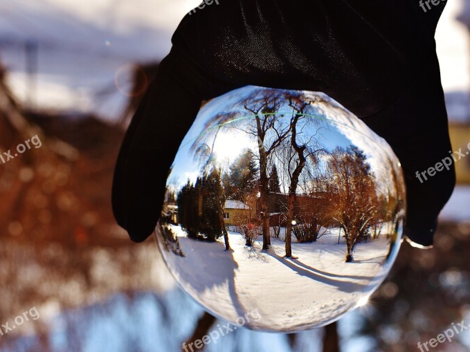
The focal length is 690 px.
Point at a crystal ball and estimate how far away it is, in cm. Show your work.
Location: (282, 210)
Edge pixels: (196, 299), (363, 123)
Size in pixels = sqrt((363 - 196)^2 + (299 - 123)^2) = 243 px
True size: about 7.9 cm
Depth = focal length * true size / size in pixels = 690 * 7.9 / 243 = 22.4 cm
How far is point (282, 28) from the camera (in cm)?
23.0
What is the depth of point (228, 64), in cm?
24.1
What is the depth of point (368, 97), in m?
0.241
